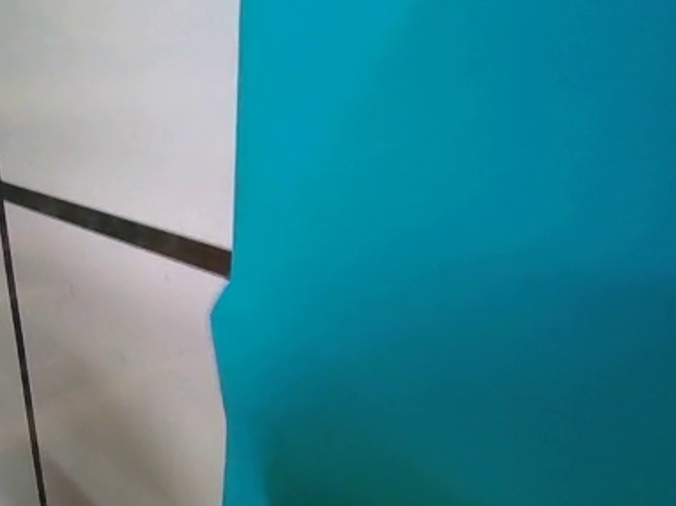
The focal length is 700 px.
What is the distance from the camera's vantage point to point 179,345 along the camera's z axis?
100 mm

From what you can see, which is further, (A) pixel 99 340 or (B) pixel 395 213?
(A) pixel 99 340

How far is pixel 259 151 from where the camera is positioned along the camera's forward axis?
0.078 metres

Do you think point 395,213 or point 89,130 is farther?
point 89,130

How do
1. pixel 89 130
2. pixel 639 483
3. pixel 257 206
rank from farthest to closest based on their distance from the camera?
pixel 89 130 > pixel 257 206 > pixel 639 483

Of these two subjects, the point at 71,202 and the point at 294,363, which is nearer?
the point at 294,363

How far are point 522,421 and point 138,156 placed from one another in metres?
0.063

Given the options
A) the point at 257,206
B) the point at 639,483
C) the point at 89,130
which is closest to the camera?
the point at 639,483

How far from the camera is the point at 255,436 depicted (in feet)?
0.290

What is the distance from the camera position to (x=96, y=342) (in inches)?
4.63

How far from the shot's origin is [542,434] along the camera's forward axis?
2.43 inches

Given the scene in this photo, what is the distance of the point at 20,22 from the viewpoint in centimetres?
11.2

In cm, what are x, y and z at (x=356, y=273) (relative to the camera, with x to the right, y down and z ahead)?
(0.2, 0.2, 7.1)

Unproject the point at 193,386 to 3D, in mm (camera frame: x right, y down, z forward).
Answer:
(-21, 20, 100)

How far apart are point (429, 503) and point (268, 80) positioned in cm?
4.7

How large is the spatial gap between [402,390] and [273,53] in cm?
3.7

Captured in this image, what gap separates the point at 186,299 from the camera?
96mm

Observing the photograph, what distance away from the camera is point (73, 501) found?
14.1cm

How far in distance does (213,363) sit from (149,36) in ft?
0.144

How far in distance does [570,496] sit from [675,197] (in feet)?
0.088

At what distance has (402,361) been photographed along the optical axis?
0.230 feet

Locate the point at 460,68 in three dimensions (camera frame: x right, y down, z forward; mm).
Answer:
(10, -15, 61)

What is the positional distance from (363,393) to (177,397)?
4.1cm
